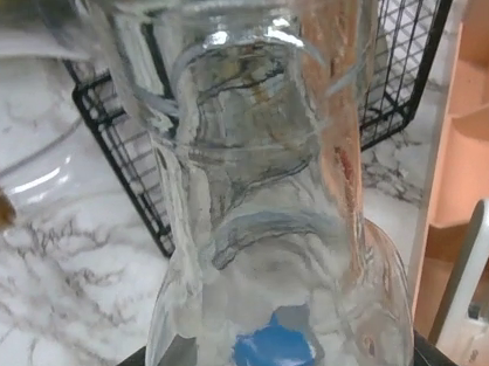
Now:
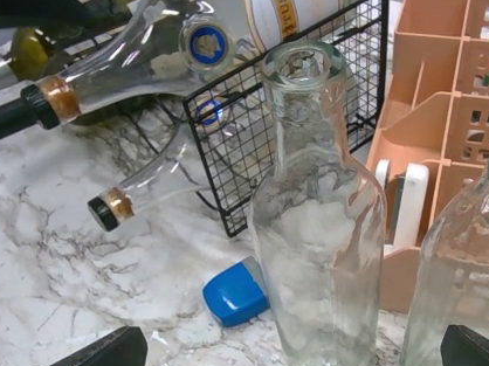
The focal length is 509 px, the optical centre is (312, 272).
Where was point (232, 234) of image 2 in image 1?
hidden
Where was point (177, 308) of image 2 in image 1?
hidden
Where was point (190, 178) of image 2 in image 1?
hidden
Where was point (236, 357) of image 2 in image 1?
out of view
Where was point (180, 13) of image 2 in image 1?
out of view
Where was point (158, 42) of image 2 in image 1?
out of view
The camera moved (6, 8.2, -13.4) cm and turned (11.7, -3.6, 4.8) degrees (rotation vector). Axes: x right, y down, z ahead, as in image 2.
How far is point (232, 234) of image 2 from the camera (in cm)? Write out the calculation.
Match in image 1: hidden, so can't triangulate
Depth by eye ≈ 46.0 cm
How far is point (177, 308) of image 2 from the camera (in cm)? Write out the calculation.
Match in image 1: hidden, so can't triangulate
Depth by eye ≈ 42.4 cm
